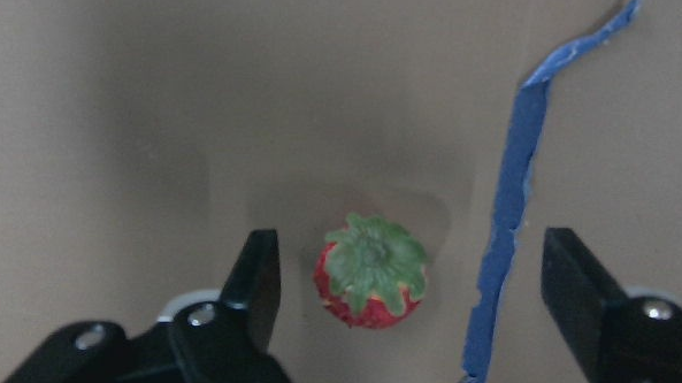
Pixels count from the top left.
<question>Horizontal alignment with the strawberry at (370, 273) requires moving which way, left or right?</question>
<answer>The answer is left.</answer>
